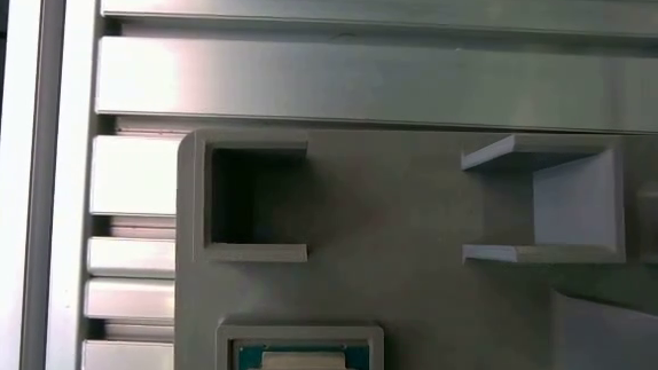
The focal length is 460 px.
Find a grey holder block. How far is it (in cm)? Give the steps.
Position in the image: (574, 170)
Edges: (543, 135), (543, 262)
Span in pixels = 262 − 135 = 127 px
Actual span ≈ 3.8 cm
Depth = focal length × actual span / span in pixels = 460 × 3.8 / 127 = 13.8 cm
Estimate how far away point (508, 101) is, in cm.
17.8
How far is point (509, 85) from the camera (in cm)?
17.8
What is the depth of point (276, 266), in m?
0.169
